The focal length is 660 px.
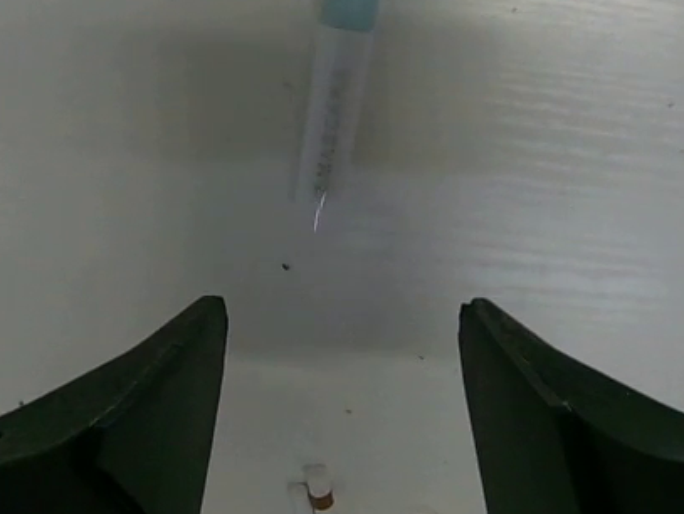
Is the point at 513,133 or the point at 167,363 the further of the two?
the point at 513,133

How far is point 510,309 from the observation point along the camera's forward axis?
200 millimetres

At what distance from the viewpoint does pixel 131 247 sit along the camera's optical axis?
7.89 inches

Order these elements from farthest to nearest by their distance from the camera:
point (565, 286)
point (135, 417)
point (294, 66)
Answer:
point (565, 286)
point (294, 66)
point (135, 417)

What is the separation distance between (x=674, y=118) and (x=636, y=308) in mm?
58

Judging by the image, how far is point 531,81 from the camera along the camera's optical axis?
0.169 m

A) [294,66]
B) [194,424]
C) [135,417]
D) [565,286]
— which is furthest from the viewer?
[565,286]

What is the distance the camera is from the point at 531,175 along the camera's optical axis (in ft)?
0.593

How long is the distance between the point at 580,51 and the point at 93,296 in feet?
0.524

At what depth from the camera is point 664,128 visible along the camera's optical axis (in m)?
0.172

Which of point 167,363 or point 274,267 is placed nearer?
point 167,363

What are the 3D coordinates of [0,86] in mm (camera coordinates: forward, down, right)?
(181, -47, -95)

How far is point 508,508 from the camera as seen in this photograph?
108 mm

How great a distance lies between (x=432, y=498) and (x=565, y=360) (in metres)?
0.149

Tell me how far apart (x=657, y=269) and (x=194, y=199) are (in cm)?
13.6

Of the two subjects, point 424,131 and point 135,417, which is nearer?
point 135,417

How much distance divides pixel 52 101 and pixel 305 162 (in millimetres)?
72

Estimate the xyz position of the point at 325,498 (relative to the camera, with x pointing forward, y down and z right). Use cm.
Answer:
(23.6, 8.4, -0.6)

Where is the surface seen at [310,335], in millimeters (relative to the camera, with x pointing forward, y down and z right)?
(209, 24, -10)

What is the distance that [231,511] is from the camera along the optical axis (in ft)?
0.806

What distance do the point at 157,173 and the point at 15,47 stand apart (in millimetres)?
50

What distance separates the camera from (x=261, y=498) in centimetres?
24.2

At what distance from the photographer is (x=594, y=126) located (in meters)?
0.173
